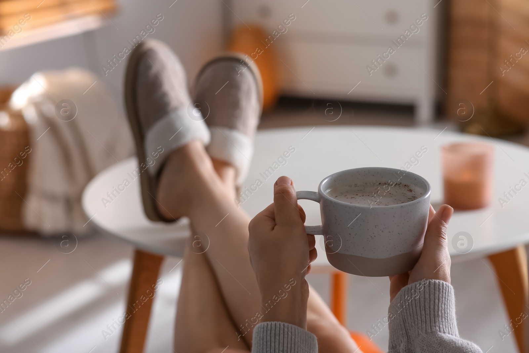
The speckled ceramic mug appears at a camera distance of 0.78 m.
From the viewpoint, the white throw blanket near (67, 144) is farther than the slipper near (158, 114) by approximately 0.73 m.
The distance from the camera to the sweater cuff near (424, 309) is 0.82 m.
Pixel (491, 284) is at a depth of 1.64 m.
Looking through the camera, pixel (351, 81) is about 2.73 m away.
The distance from the camera to pixel (31, 223) comes out to 1.88 m.
The distance from the camera to pixel (398, 196) comes out to 0.80 m.
